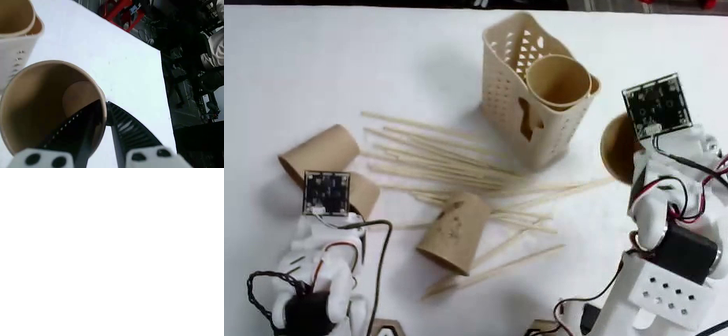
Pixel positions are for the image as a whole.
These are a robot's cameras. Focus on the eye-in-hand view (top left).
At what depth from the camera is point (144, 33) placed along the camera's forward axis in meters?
1.82

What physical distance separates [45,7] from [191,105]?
186.0 cm

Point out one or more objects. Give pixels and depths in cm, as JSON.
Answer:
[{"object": "paper cup", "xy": [35, 98], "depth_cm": 15.7}]

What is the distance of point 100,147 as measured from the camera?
329 millimetres

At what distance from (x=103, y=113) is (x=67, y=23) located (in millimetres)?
342

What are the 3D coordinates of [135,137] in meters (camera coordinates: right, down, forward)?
(0.015, 0.032, 0.094)

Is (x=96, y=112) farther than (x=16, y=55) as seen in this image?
No

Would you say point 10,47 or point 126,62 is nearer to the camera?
point 10,47

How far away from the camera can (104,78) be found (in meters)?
0.40

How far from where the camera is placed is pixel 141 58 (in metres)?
0.52

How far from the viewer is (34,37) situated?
164 millimetres

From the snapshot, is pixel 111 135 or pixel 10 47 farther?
pixel 111 135

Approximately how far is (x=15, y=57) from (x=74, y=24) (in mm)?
262

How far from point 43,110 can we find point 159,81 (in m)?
0.43

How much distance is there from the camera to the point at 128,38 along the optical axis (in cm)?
52.5

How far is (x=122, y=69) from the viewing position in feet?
1.48

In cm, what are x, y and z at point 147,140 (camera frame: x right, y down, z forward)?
(2.1, 3.3, 9.1)

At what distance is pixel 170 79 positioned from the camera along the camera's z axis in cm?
169.6
